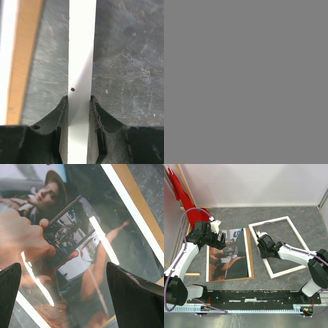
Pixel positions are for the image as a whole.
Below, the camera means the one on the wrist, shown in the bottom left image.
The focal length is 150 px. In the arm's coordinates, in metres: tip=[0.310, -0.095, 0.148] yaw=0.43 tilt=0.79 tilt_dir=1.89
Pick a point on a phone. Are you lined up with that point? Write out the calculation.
Phone: at (54, 232)
Going straight down, the gripper lands at: (56, 249)
Gap right in the image ≈ -0.002 m
Gap up in the image ≈ 0.032 m
Image right, in the arm's axes = (cos(yaw), sin(yaw)) = (cos(0.43), sin(0.43)) = (0.909, 0.417)
Image up, in the arm's axes = (-sin(yaw), cos(yaw)) = (-0.417, 0.909)
Move = gap right · image right + gap up · image up = -0.002 · (0.909, 0.417) + 0.032 · (-0.417, 0.909) = (-0.015, 0.028) m
Goal = tip + move = (0.310, -0.095) + (-0.015, 0.028) = (0.295, -0.067) m
Distance to move = √((-0.015)² + 0.028²) = 0.032 m
Lined up (within 0.02 m)? 0.032 ≥ 0.02, so no
